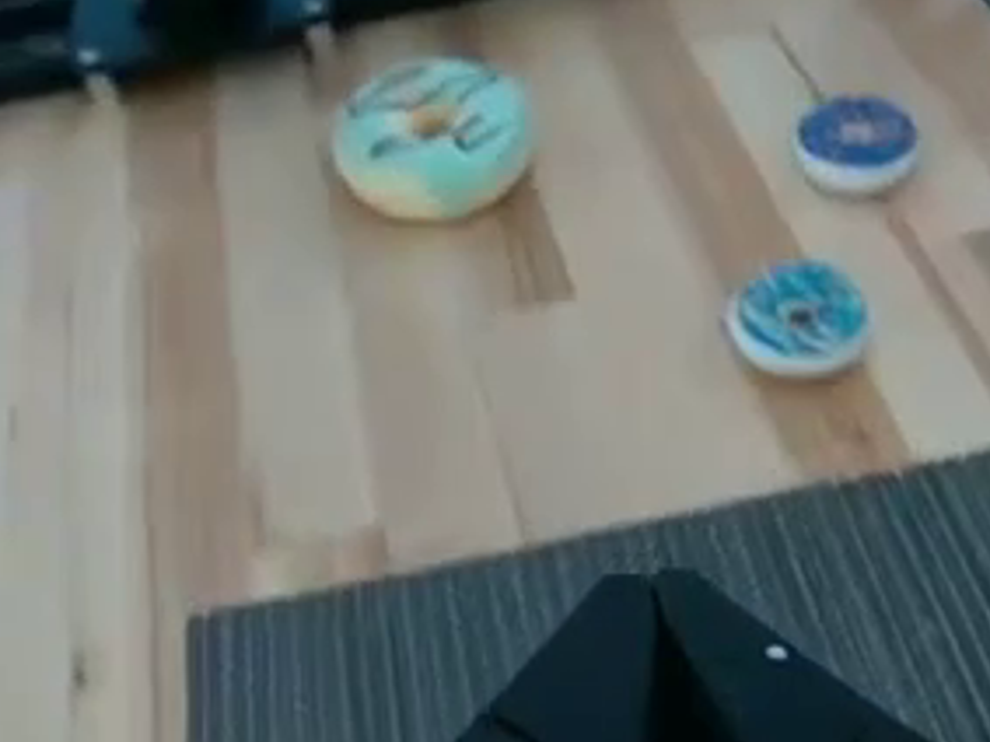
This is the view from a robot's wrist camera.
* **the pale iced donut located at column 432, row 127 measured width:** 3.2 in
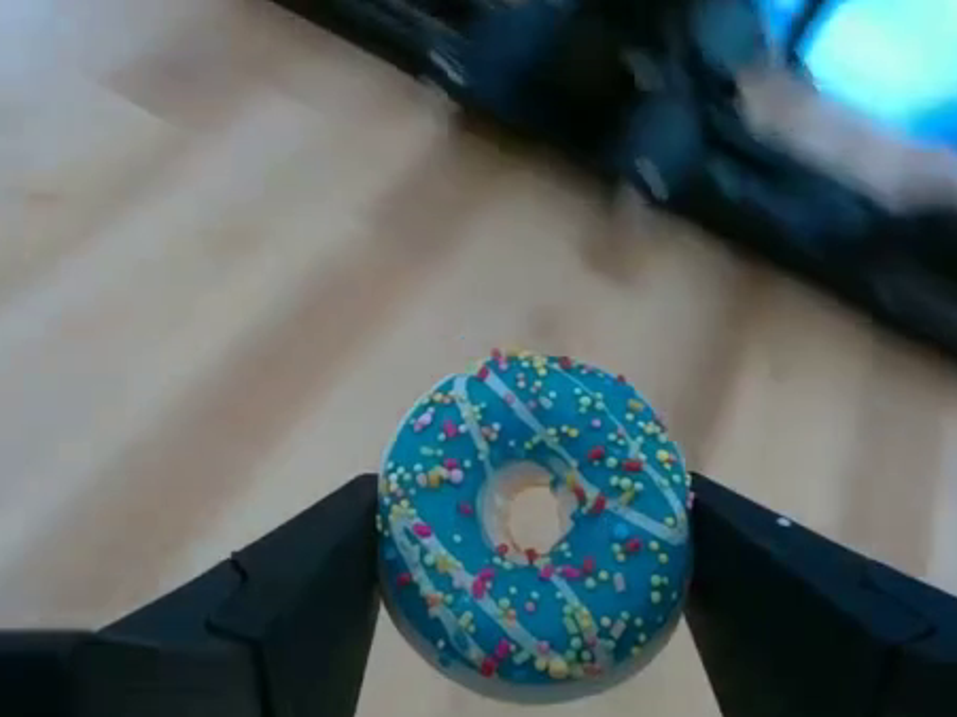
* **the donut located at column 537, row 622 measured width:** 1.6 in
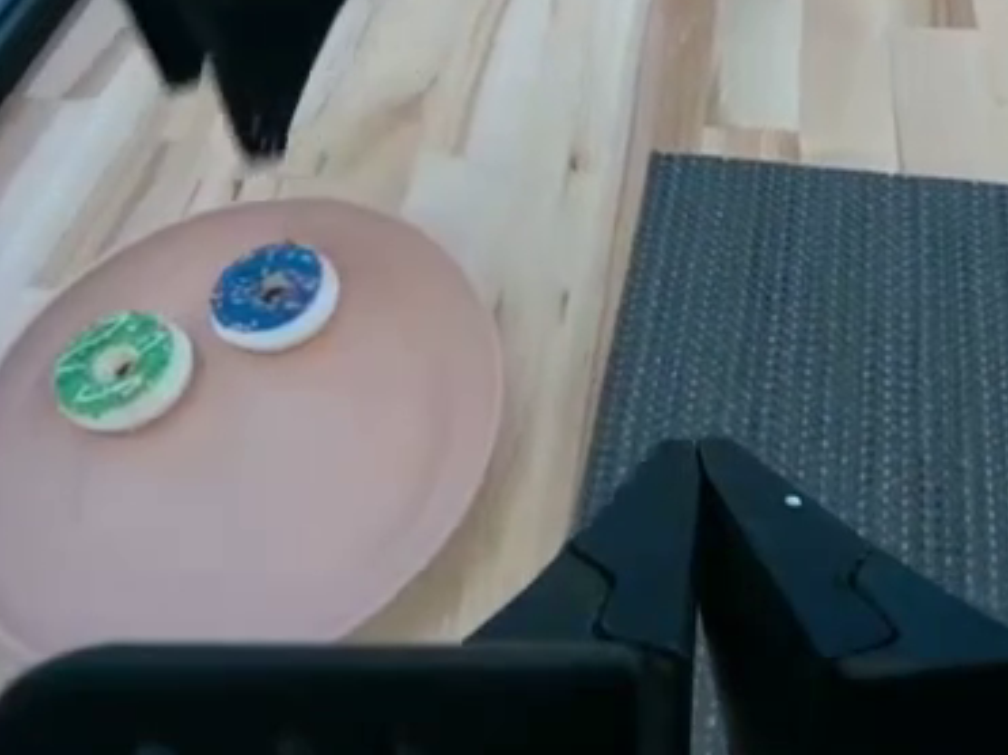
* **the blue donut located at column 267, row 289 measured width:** 1.8 in
